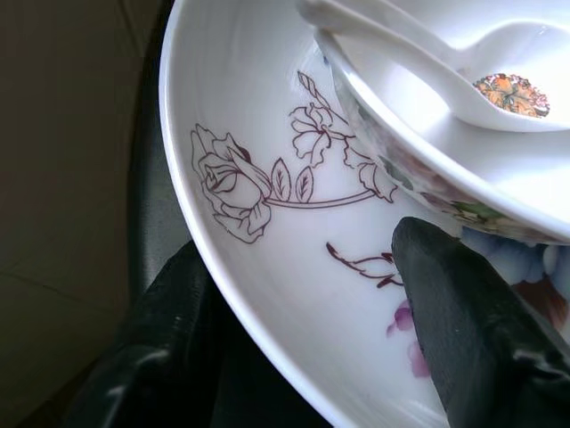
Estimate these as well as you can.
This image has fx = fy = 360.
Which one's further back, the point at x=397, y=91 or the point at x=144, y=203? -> point at x=397, y=91
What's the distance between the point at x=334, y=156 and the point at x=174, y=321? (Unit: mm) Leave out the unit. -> 82
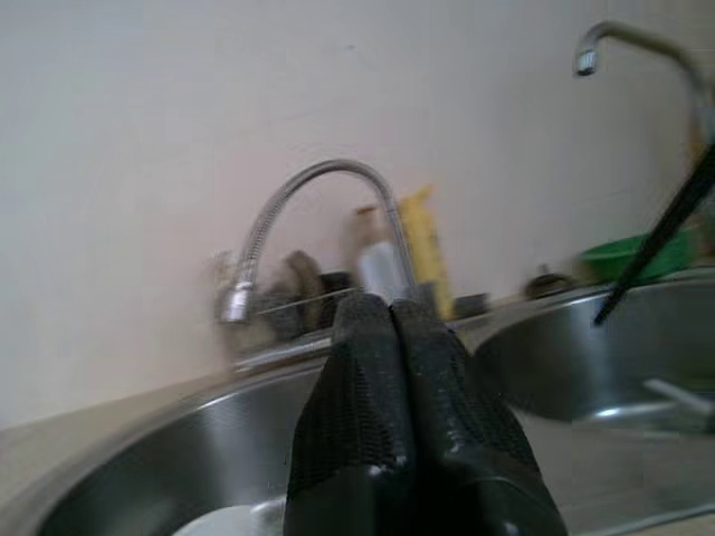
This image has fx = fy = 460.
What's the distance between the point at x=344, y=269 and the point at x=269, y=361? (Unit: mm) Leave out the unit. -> 168
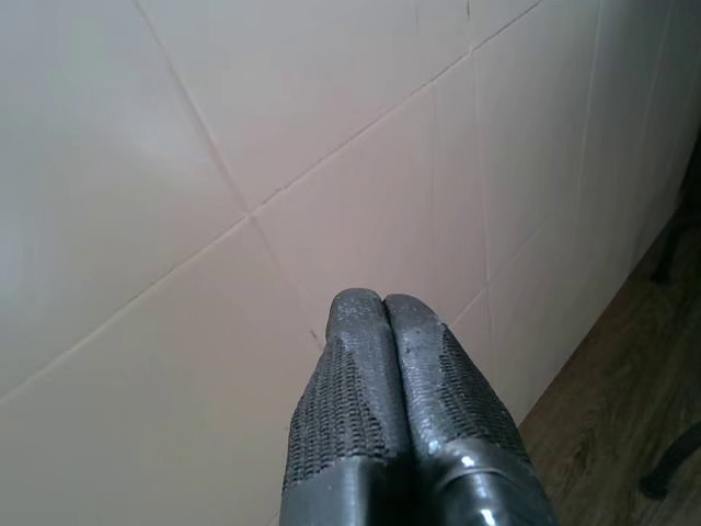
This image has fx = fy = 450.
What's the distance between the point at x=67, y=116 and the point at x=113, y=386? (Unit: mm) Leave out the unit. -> 128
